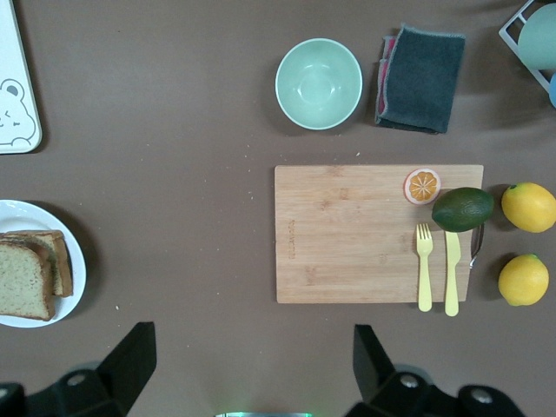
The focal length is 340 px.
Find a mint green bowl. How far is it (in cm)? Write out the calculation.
Position in the image: (319, 80)
Edges: (318, 38), (318, 129)
Span in the image = 129 - 38 = 91 px
True span ≈ 12.1 cm
Distance = focal length · true span / span in the image = 340 · 12.1 / 91 = 45.2 cm
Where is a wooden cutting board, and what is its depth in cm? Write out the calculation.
Position in the image: (346, 221)
Edges: (378, 165), (378, 302)
Span in the image = 302 - 165 = 137 px
True span ≈ 23.7 cm
Distance = focal length · true span / span in the image = 340 · 23.7 / 137 = 58.8 cm
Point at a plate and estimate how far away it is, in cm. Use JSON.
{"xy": [18, 215], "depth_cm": 54.6}
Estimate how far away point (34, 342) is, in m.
0.632
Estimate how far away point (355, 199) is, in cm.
54.0
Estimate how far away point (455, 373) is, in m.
0.628
